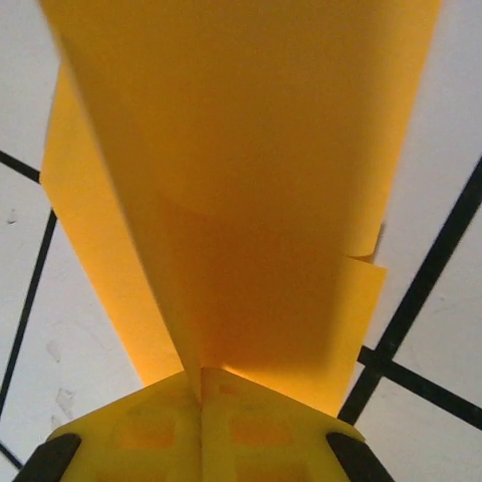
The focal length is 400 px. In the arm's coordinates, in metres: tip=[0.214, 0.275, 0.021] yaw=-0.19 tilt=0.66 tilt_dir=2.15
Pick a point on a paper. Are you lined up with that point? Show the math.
Paper: at (252, 201)
Spot straight below the gripper: (219, 377)
Offset right in the picture ~ 0.013 m
Offset up in the picture ~ 0.044 m
Picture right, in the arm's axes = (cos(yaw), sin(yaw)) = (cos(-0.19), sin(-0.19)) = (0.982, -0.189)
Picture up, in the arm's axes = (-sin(yaw), cos(yaw)) = (0.189, 0.982)
Move = offset right * picture right + offset up * picture up = 0.013 * (0.982, -0.189) + 0.044 * (0.189, 0.982) = (0.021, 0.041) m
Target = tip + move = (0.214, 0.275) + (0.021, 0.041) = (0.235, 0.316) m
Distance to move = sqrt(0.021**2 + 0.041**2) = 0.046 m
Lined up (within 0.02 m)? 0.046 >= 0.02, so no
